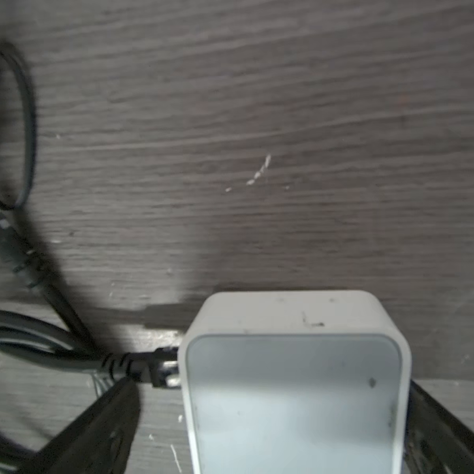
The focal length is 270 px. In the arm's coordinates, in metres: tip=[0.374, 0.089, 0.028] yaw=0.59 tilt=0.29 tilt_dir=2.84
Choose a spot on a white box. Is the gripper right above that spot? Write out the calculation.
White box: pixel (292, 395)
Where the gripper would land: (264, 390)
Error right in the image ≈ 0.011 m
Error up in the image ≈ 0.011 m
Image right, in the arm's axes = (cos(yaw), sin(yaw)) = (cos(0.59), sin(0.59)) = (0.831, 0.556)
Image up, in the arm's axes = (-sin(yaw), cos(yaw)) = (-0.556, 0.831)
Move = error right × image right + error up × image up = 0.011 × (0.831, 0.556) + 0.011 × (-0.556, 0.831) = (0.003, 0.015) m
Goal = tip + move = (0.374, 0.089) + (0.003, 0.015) = (0.377, 0.104) m
Distance to move = √(0.003² + 0.015²) = 0.015 m
Lined up (within 0.02 m)? 0.015 < 0.02, so yes
